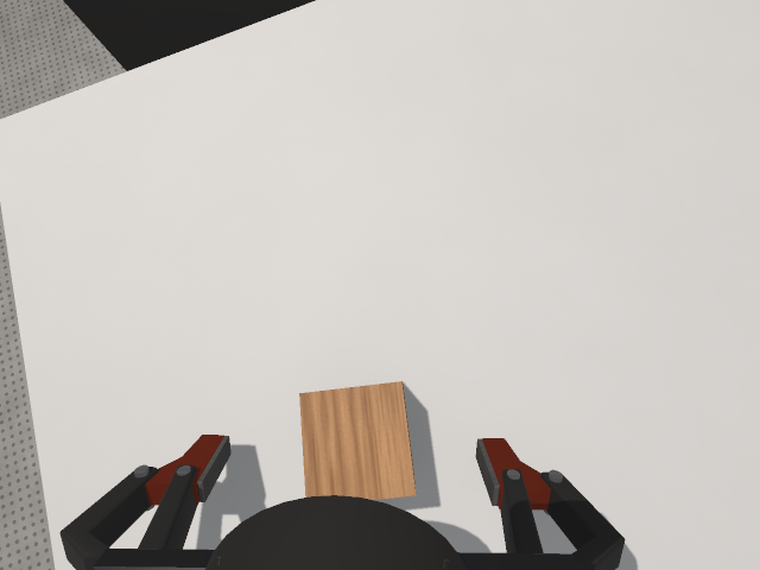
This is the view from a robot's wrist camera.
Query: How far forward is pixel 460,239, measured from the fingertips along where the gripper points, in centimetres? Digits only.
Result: 5.6
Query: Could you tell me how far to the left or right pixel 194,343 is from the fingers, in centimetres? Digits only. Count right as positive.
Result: -8.1
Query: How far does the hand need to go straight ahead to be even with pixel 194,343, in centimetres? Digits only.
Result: 3.8
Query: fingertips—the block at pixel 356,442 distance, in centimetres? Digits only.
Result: 2.7
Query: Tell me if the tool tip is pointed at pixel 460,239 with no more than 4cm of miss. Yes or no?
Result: No.
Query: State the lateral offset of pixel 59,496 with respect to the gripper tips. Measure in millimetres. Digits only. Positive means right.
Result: -136
